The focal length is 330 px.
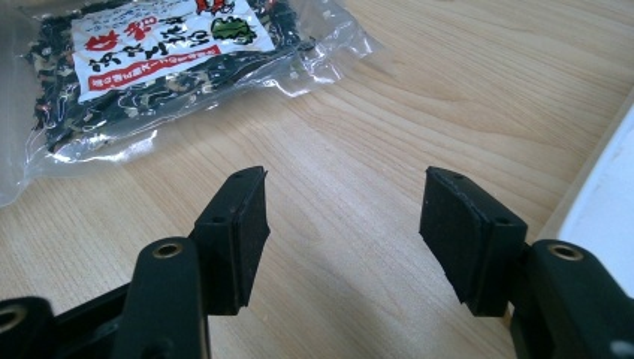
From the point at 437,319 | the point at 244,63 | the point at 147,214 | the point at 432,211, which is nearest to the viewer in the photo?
the point at 432,211

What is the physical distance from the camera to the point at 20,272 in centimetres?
14.2

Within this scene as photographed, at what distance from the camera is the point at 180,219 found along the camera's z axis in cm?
15.6

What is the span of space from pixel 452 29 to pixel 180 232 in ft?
0.761

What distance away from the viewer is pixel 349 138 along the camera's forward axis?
0.183 metres

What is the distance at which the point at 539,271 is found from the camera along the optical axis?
64 millimetres

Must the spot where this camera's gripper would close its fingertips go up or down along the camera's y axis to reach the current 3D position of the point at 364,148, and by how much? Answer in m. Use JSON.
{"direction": "up", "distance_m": 0.023}

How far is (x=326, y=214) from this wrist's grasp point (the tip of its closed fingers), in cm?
4.6

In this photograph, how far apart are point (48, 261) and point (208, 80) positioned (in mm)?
117

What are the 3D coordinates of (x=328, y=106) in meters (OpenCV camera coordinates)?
(0.007, -0.044, 0.197)

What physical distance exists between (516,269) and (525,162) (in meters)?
0.126

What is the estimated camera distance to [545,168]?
172 mm

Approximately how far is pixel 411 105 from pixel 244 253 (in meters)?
0.155

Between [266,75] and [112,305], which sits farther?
[266,75]

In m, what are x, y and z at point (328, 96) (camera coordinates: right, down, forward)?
(0.007, -0.051, 0.201)

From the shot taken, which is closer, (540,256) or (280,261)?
(540,256)

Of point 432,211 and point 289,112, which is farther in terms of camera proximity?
point 289,112

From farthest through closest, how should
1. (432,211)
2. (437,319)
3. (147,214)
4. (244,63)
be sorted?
(244,63), (147,214), (437,319), (432,211)

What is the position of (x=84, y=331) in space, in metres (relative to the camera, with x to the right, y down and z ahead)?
(-0.046, 0.030, 0.064)

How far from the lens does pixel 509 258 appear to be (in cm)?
7.3

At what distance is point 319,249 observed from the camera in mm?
148

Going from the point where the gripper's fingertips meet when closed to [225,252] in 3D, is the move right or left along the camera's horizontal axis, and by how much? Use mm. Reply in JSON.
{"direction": "left", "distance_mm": 29}

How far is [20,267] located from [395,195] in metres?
0.175

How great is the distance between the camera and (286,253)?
0.147 meters

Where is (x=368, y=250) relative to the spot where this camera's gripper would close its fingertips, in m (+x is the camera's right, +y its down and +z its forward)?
(0.015, 0.026, 0.035)

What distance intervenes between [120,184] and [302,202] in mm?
95

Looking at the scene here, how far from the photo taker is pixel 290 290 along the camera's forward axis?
13.8cm
